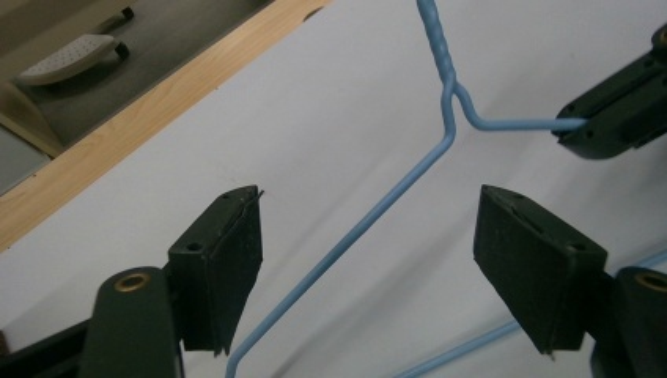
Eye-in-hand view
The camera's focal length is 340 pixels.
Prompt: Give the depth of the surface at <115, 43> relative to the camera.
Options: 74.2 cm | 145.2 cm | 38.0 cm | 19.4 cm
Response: 145.2 cm

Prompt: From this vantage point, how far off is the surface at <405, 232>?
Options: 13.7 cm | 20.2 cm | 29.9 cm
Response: 20.2 cm

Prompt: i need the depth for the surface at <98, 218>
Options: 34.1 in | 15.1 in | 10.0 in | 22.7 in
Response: 10.0 in

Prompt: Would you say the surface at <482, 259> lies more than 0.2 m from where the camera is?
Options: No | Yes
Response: No

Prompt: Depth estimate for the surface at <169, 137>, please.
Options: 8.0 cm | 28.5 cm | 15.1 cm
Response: 28.5 cm

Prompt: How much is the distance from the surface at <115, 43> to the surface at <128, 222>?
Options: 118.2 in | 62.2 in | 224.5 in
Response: 62.2 in

